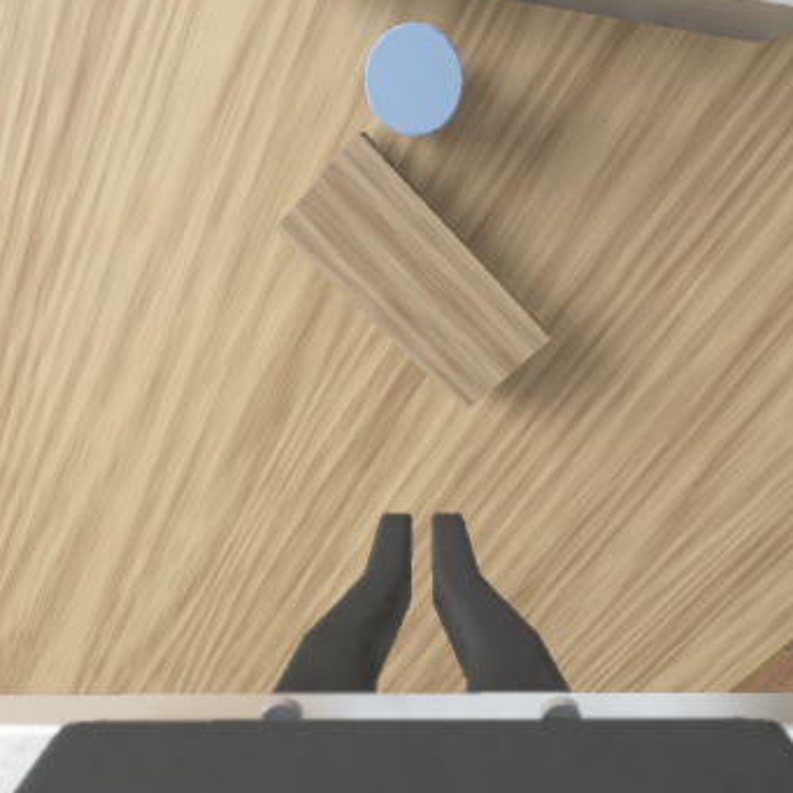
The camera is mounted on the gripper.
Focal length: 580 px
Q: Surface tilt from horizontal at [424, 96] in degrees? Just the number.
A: 0
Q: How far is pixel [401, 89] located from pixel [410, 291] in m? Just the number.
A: 0.077
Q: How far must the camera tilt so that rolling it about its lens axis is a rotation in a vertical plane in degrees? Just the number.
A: 66
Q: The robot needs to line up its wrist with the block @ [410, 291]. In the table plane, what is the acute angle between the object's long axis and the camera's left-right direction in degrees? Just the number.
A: 44
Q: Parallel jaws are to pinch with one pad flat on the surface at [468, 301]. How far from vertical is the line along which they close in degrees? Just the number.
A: 0
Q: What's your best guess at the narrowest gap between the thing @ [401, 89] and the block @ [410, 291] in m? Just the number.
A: 0.009
